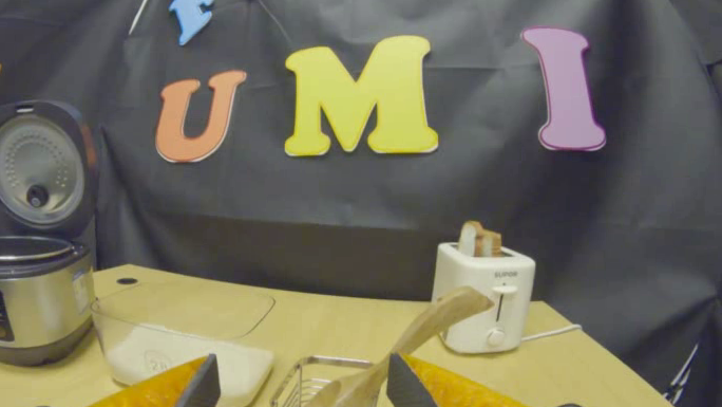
Prompt: Relative to the camera, is pixel column 462, row 216 nearer than the white toaster at pixel column 462, row 329?
Response: No

Prompt: Checking: how far is pixel column 105, row 39 from my camera right now, in mm?
Response: The depth is 998 mm.

Prompt: Does pixel column 269, row 30 fall at a range of less than 1100 mm from the camera?
Response: Yes

Prompt: what depth is pixel column 21, row 169 at
(Unit: mm)
Response: 343 mm or so.

Prompt: I'd like the distance from the camera to pixel column 175, row 131. (Unit: mm)
Response: Roughly 933 mm from the viewpoint.

